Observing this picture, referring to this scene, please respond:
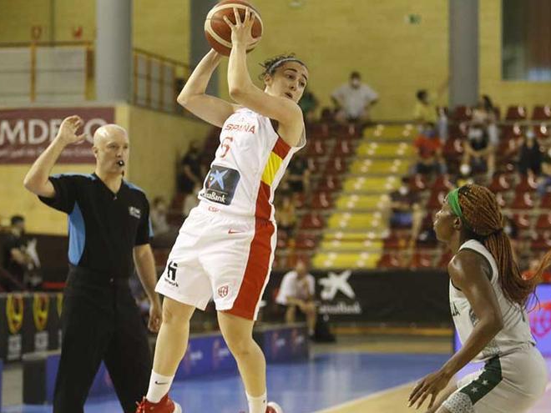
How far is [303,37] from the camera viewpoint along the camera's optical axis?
106 ft

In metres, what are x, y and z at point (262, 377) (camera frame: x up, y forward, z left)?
(-0.85, 6.27, 0.06)

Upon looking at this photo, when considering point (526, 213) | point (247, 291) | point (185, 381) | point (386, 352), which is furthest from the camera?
point (526, 213)

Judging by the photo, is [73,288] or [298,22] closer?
[73,288]

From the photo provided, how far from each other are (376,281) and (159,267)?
396cm

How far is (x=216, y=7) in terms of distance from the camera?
6248 mm

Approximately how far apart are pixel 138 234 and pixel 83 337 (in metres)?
0.82

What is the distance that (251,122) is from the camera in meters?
6.29

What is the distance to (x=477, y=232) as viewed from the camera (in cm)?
517

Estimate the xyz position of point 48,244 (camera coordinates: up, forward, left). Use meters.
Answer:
(-0.64, 21.00, 3.79)

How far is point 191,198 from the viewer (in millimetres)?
25807

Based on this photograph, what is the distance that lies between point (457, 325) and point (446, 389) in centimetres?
40

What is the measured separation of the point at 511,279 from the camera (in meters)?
5.10

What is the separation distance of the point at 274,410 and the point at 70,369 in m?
1.09

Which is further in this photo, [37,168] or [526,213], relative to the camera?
[526,213]

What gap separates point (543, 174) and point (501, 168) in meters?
1.24

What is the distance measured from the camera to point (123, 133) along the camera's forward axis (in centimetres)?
685

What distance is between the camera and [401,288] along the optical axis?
22757 mm

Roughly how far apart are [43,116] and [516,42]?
12.4 metres

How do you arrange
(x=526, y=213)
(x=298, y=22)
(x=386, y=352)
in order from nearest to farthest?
(x=386, y=352) → (x=526, y=213) → (x=298, y=22)

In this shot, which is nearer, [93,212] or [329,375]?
[93,212]

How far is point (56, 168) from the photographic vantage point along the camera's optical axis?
24690 mm

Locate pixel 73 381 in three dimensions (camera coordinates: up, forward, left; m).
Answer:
(-0.92, 6.63, 1.06)
